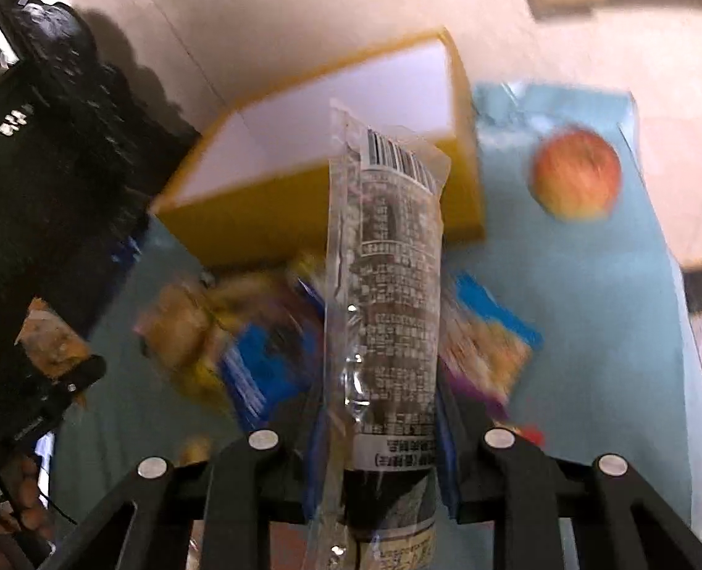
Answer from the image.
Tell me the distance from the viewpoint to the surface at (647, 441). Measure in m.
approx. 0.169 m

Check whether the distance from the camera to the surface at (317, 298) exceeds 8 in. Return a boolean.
true

